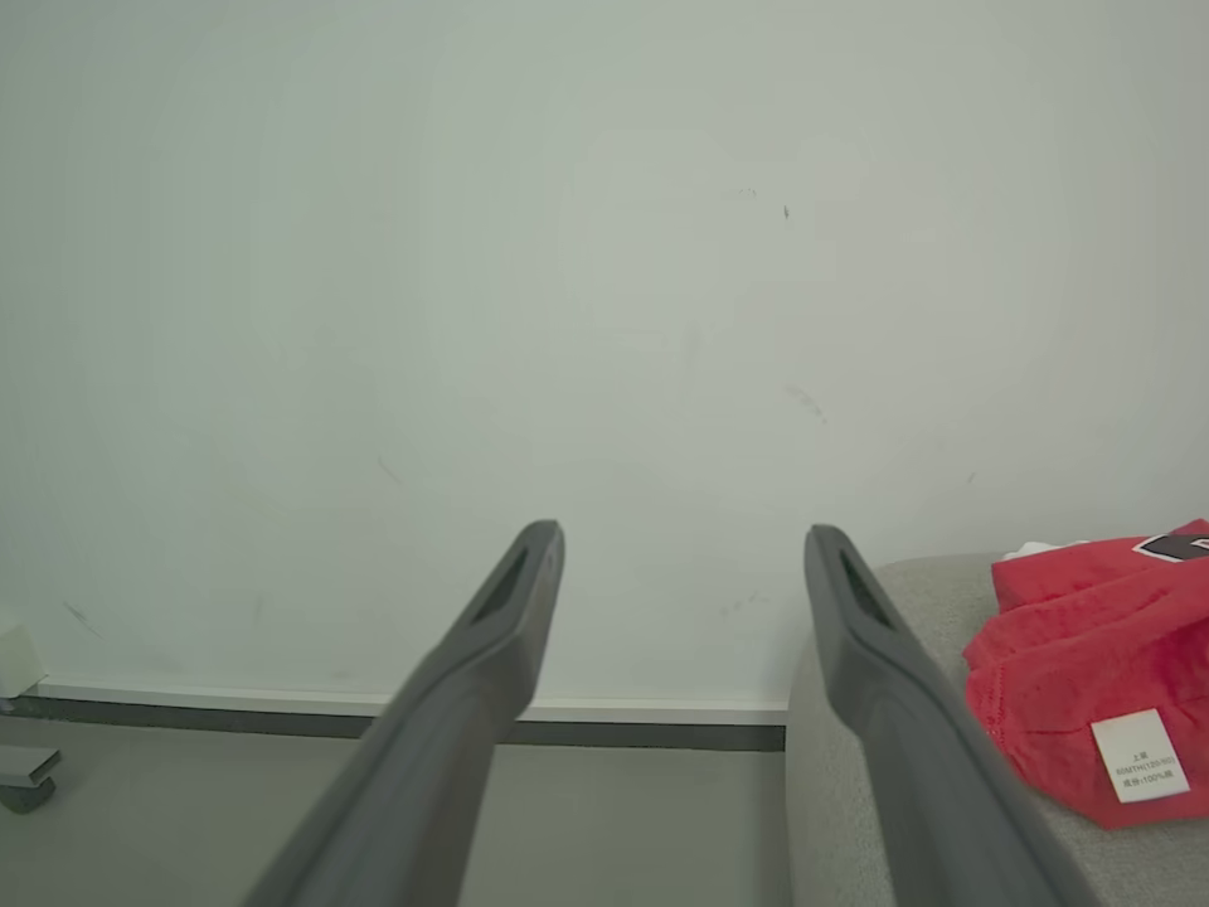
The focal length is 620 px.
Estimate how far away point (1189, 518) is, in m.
0.590
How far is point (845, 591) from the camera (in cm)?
9.3
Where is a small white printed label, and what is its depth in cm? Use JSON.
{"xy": [1132, 741], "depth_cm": 24.4}
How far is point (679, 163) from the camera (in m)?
0.507
